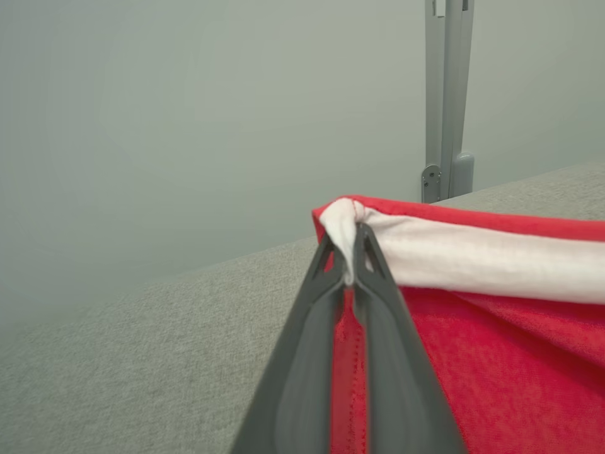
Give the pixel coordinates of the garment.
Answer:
[549,354]

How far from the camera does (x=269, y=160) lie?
0.487 metres

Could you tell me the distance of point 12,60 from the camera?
38.2 cm

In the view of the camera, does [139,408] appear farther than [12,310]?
No

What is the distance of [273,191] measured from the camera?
0.519m

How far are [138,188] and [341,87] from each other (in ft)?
1.125

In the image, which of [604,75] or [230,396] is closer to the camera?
[230,396]

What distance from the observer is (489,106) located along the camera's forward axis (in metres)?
0.476

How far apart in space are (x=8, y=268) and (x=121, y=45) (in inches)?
16.87

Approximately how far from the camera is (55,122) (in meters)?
0.428

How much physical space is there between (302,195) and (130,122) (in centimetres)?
26.8

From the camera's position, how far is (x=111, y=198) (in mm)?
500

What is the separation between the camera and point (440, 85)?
1.473ft

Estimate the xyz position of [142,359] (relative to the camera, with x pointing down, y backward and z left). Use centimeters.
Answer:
(7.9, -19.4, 9.5)

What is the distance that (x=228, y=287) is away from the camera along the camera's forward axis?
0.234 meters

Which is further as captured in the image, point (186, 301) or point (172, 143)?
point (172, 143)

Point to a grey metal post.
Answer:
[449, 94]

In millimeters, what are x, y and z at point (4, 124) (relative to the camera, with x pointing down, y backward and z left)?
(-135, -423, 392)

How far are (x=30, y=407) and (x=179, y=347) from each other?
88 millimetres
